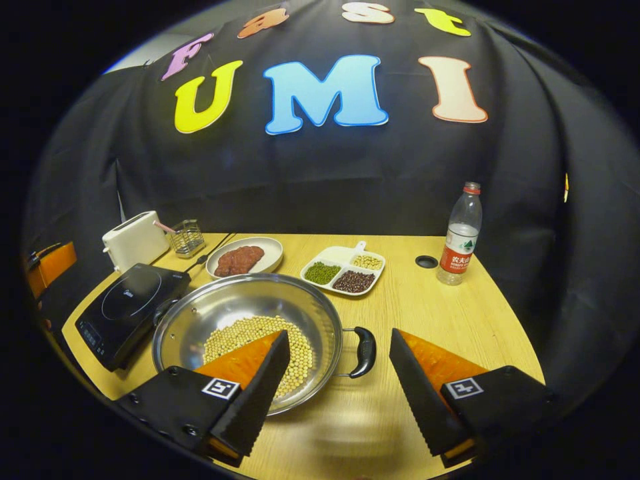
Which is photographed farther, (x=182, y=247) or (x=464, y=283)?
(x=182, y=247)

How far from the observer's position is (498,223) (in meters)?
0.508

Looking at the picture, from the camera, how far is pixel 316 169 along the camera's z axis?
0.599 meters

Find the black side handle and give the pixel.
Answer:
(365, 352)

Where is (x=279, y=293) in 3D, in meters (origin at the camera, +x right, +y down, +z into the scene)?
(-0.072, 0.102, 0.353)

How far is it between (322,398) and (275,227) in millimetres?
606

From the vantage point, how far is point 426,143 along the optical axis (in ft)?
1.604

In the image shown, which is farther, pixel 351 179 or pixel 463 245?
pixel 351 179

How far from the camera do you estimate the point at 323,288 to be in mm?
424

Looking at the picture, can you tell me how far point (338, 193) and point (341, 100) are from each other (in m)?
0.321

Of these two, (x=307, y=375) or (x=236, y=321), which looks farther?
(x=236, y=321)

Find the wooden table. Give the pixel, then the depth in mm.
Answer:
[445, 313], 307 mm

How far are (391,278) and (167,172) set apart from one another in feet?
3.132

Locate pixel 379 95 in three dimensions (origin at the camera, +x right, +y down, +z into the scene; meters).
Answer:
(0.151, -0.462, 0.455)

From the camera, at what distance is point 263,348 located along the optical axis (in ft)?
0.370

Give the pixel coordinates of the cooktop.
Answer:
(126, 299)

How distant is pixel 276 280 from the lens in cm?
35.8

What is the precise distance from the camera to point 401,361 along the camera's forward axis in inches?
4.06

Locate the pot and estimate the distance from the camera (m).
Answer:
(245, 327), 0.314 m

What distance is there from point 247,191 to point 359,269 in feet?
1.560

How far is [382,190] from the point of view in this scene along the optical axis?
1.919ft
